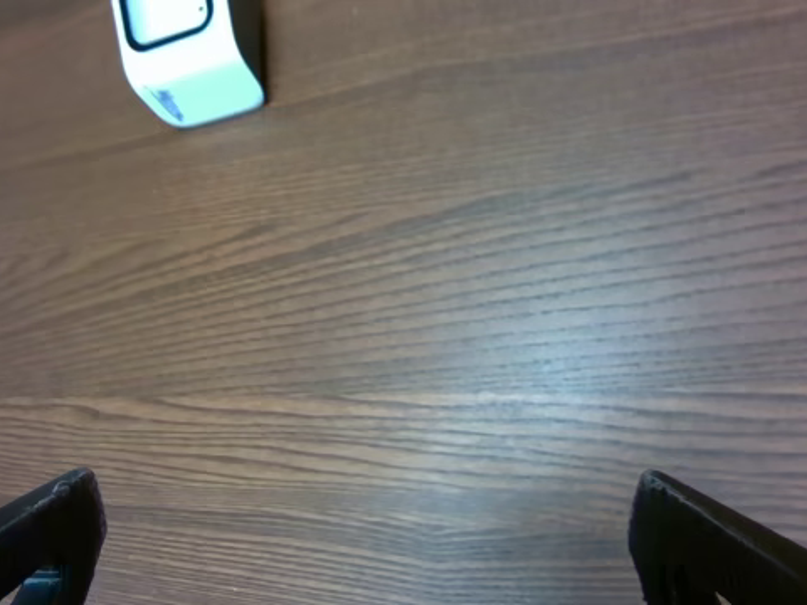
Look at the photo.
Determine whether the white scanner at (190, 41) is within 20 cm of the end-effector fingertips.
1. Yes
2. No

2

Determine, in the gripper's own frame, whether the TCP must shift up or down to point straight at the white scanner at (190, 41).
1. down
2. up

2

